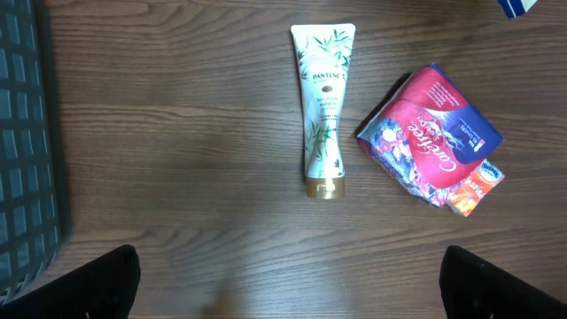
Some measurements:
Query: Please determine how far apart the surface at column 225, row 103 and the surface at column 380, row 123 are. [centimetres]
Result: 19.2 centimetres
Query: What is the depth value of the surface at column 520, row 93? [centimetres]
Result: 39.2 centimetres
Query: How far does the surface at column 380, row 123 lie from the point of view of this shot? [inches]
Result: 13.3 inches
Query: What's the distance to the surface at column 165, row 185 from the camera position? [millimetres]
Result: 374 millimetres
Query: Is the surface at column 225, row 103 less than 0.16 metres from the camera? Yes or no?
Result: no
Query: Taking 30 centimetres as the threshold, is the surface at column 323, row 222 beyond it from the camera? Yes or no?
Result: yes
